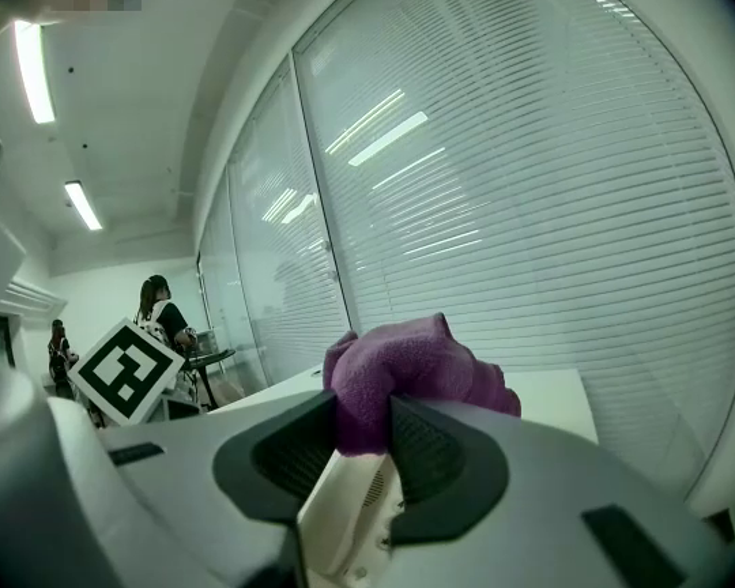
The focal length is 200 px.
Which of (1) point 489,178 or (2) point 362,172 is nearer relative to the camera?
(1) point 489,178

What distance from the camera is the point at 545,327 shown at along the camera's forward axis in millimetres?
355

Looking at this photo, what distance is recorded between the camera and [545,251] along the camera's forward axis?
1.093 ft

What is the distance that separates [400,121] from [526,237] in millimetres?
440

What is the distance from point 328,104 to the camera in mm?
604

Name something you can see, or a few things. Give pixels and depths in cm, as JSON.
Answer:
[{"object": "cloth", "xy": [409, 362], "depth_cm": 9.8}]

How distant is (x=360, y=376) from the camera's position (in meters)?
0.096

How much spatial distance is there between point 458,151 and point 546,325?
0.430 metres

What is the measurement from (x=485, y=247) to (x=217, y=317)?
3.320 m

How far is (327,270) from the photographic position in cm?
74.0

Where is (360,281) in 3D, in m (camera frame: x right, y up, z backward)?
(-0.024, 0.042, -0.672)

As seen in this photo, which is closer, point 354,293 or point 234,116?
point 354,293

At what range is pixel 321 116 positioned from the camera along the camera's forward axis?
63.6 centimetres

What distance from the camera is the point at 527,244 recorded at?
1.158 feet

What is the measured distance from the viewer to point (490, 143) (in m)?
0.346

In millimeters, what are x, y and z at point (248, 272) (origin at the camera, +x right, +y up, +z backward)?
(-845, 146, -1323)

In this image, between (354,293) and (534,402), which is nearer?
(534,402)

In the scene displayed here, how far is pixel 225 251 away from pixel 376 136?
1.781m
